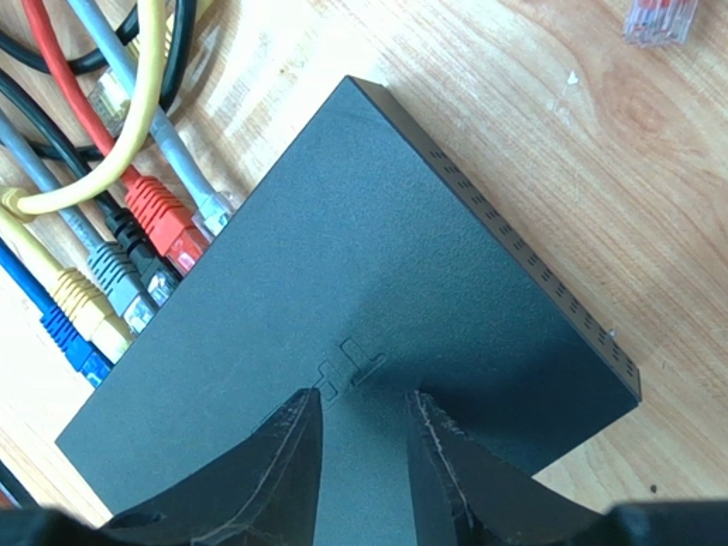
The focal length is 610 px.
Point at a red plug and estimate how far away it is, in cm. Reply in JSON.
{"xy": [162, 215], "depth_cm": 17.9}
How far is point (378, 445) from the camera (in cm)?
16.0
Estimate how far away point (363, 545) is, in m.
0.169
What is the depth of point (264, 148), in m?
0.179
